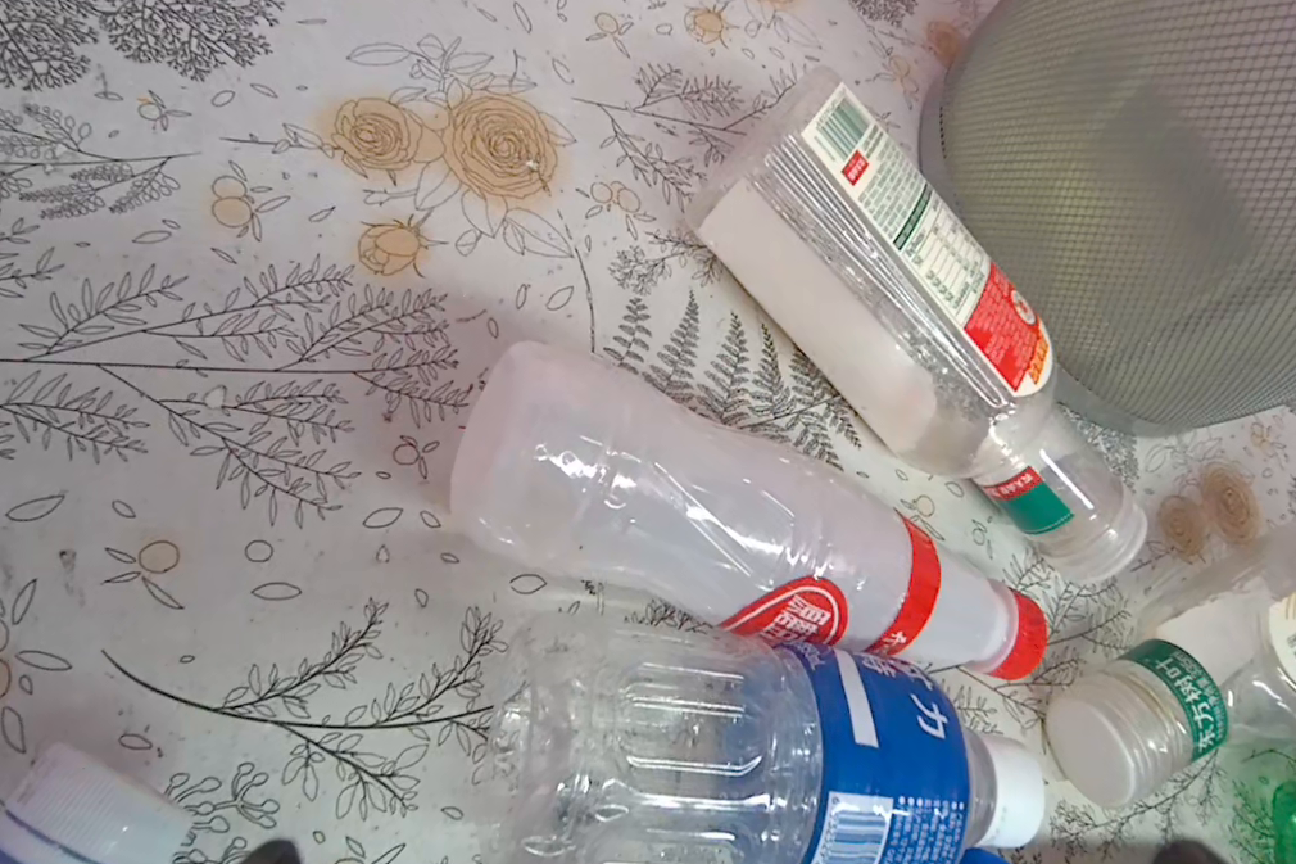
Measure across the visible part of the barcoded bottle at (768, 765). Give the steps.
Physical size ≈ 16.3 cm
Opposite edges: (493, 755), (1042, 776)
Size in the image = √((1042 − 493)² + (776 − 755)²) = 549 px
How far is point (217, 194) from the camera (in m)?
0.26
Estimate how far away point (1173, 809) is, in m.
0.34
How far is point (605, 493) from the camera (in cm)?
21.7
